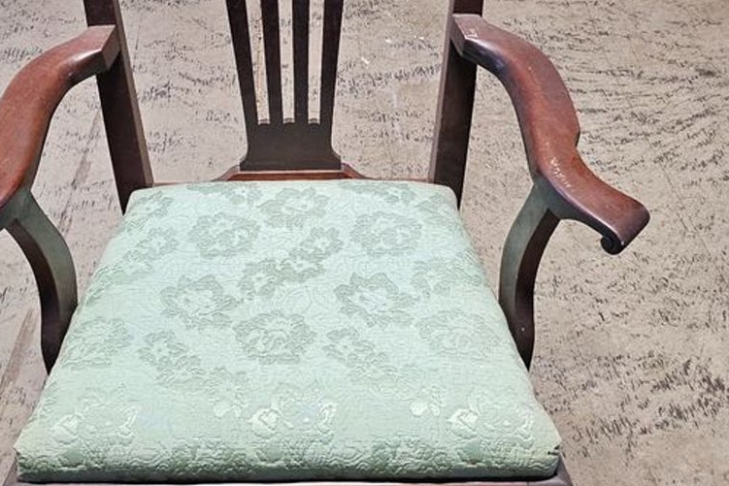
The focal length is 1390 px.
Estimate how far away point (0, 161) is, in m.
1.348
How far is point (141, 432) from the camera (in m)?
1.261
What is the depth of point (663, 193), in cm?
221.3
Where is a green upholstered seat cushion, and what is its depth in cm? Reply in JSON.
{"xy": [286, 344], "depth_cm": 133.4}
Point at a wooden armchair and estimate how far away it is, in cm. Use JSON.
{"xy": [289, 248], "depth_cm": 144.5}
